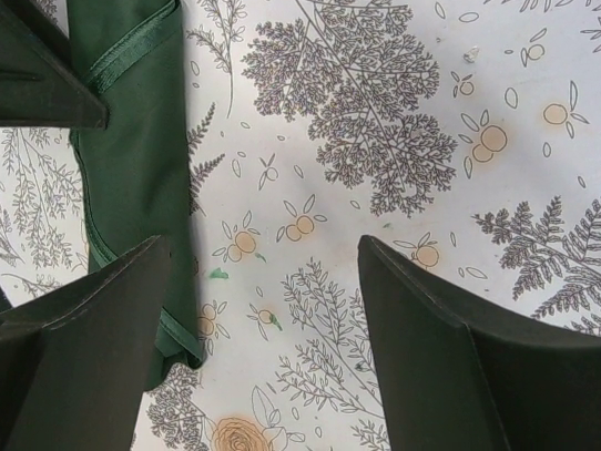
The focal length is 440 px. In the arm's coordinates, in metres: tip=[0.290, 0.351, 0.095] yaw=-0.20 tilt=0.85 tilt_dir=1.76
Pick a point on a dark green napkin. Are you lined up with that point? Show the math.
Dark green napkin: at (122, 2)
Going straight down, the gripper lands at: (325, 213)
Offset right in the picture ≈ -0.094 m
Offset up in the picture ≈ 0.104 m
Picture right, in the arm's axes = (cos(yaw), sin(yaw)) = (cos(-0.20), sin(-0.20)) = (0.980, -0.199)
Picture up, in the arm's axes = (-sin(yaw), cos(yaw)) = (0.199, 0.980)
Move = offset right · picture right + offset up · picture up = -0.094 · (0.980, -0.199) + 0.104 · (0.199, 0.980) = (-0.071, 0.121) m
New position = tip + move = (0.290, 0.351) + (-0.071, 0.121) = (0.219, 0.472) m
Length of the move = √((-0.071)² + 0.121²) = 0.140 m
Lined up (within 0.02 m)? 0.140 ≥ 0.02, so no
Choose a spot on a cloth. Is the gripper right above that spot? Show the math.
Cloth: at (528, 112)
Going straight down, the gripper lands at: (325, 213)
Offset right in the picture ≈ 0.087 m
Offset up in the picture ≈ 0.048 m
Picture right, in the arm's axes = (cos(yaw), sin(yaw)) = (cos(-0.20), sin(-0.20)) = (0.980, -0.199)
Picture up, in the arm's axes = (-sin(yaw), cos(yaw)) = (0.199, 0.980)
Move = offset right · picture right + offset up · picture up = 0.087 · (0.980, -0.199) + 0.048 · (0.199, 0.980) = (0.095, 0.030) m
New position = tip + move = (0.290, 0.351) + (0.095, 0.030) = (0.385, 0.381) m
Length of the move = √(0.095² + 0.030²) = 0.100 m
Lined up (within 0.02 m)? 0.100 ≥ 0.02, so no
